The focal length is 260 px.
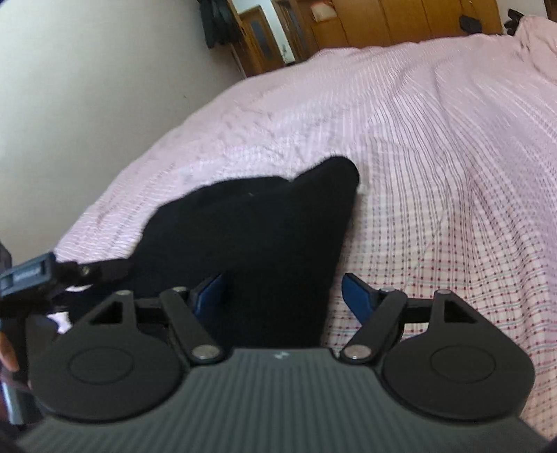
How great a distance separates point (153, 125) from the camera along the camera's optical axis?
7.763 feet

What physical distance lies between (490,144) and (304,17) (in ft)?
11.776

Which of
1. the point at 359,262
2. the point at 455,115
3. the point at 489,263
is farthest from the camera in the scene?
the point at 455,115

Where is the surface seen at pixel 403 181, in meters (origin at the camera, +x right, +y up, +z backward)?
(0.122, 0.045, -0.237)

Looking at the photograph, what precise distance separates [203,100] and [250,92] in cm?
258.0

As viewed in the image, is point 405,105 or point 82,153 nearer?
point 405,105

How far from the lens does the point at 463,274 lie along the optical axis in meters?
0.143

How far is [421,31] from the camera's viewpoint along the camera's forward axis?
1959 mm

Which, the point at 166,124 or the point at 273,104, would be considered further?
the point at 166,124

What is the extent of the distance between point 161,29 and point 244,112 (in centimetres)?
302.7

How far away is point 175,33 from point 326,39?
6.465ft

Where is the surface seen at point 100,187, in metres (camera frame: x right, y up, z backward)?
(-1.571, 0.330, -1.827)

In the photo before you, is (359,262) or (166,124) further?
(166,124)

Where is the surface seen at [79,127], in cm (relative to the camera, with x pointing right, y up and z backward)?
(-172.1, 84.5, -158.2)

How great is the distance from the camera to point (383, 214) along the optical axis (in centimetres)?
21.9

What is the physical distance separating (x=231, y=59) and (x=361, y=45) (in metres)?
2.292

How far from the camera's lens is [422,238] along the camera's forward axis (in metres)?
0.181

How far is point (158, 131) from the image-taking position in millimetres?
2430

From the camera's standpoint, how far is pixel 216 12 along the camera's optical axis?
8.161ft

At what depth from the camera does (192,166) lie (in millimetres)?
513

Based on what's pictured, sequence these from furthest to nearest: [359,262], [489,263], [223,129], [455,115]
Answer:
[223,129]
[455,115]
[359,262]
[489,263]

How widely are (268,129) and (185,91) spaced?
2.974 metres

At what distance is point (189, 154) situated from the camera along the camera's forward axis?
23.24 inches
